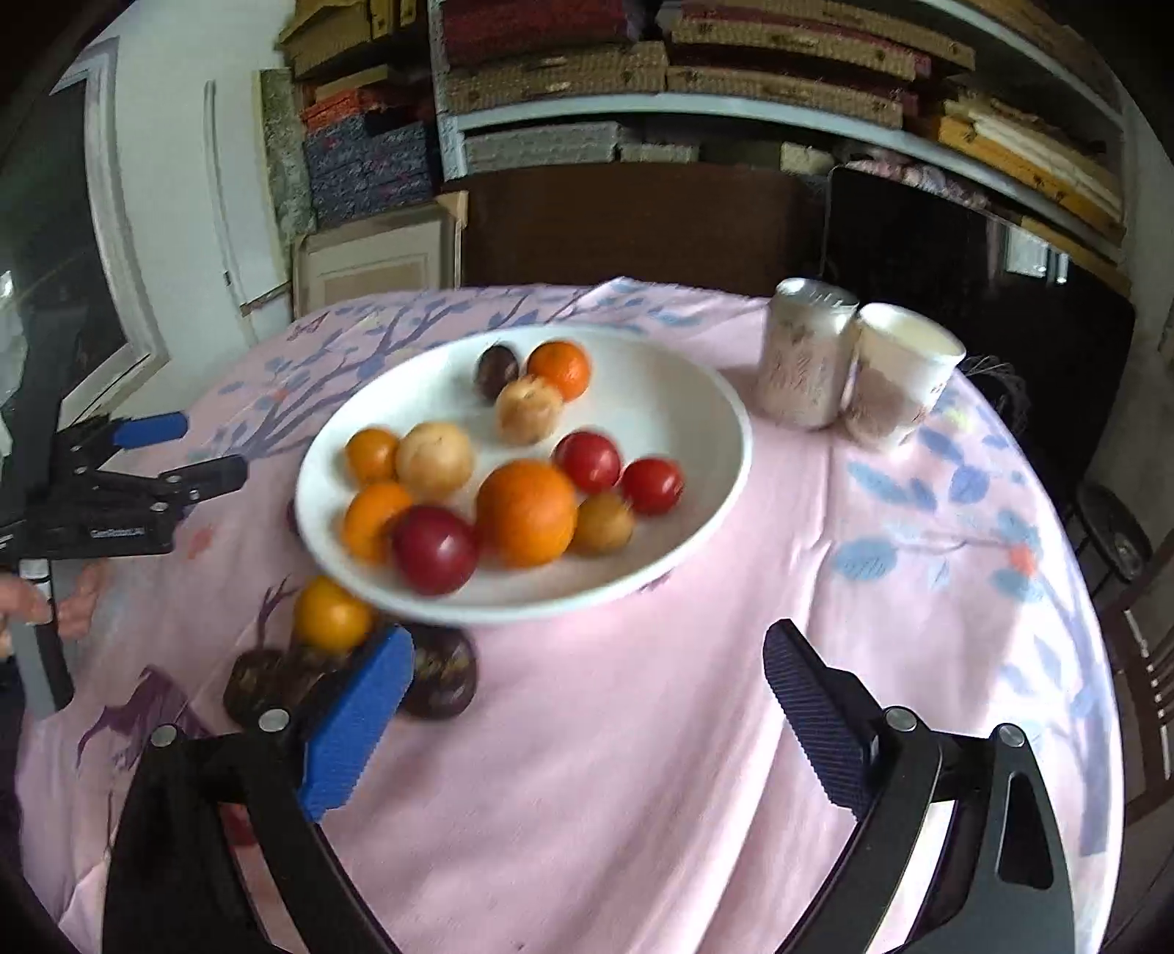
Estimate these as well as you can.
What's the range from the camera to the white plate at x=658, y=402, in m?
About 0.290m
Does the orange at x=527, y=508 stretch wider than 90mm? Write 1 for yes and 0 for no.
0
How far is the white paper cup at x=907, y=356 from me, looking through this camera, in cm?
About 20.3cm
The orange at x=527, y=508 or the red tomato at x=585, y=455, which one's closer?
The orange
